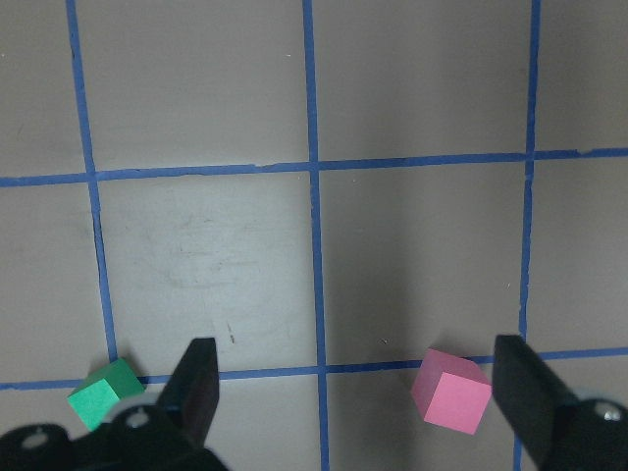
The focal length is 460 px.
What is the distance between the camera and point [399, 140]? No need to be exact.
roughly 50cm

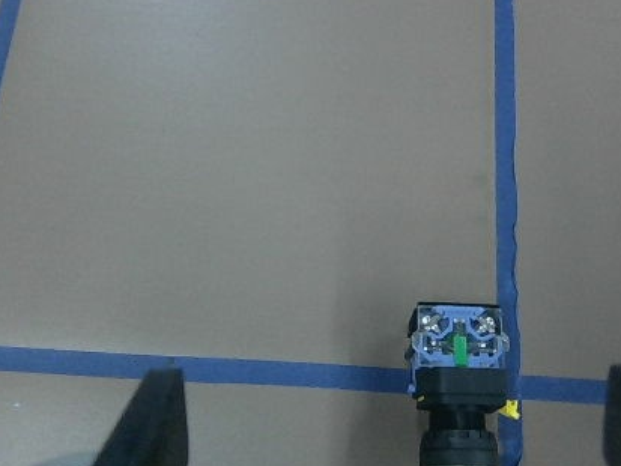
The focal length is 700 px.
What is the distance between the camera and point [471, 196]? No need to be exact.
roughly 32cm

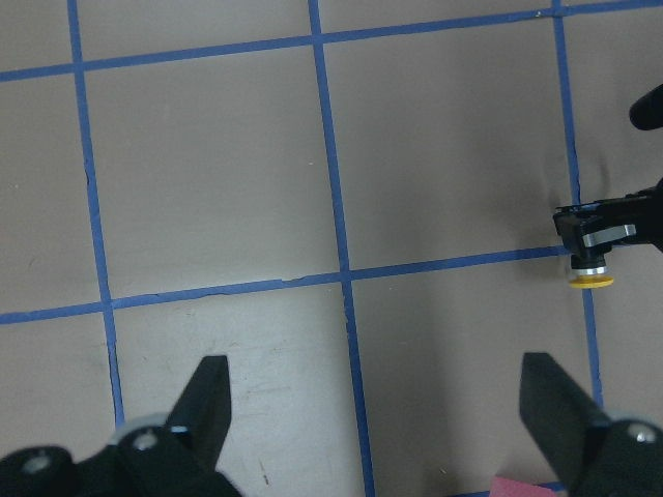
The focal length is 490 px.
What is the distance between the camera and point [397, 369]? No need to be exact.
roughly 49cm

